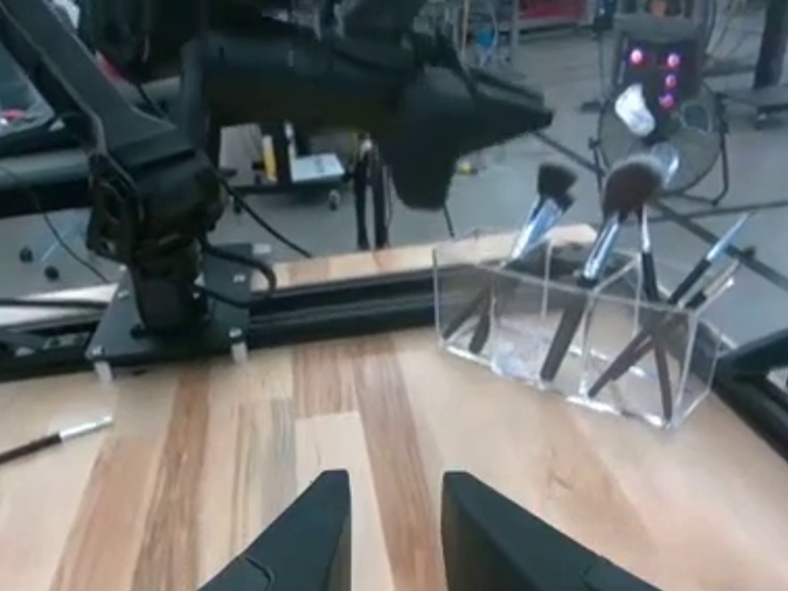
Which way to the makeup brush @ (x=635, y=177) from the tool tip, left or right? Right.
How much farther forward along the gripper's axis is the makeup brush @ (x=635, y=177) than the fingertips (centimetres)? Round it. Approximately 33 cm.
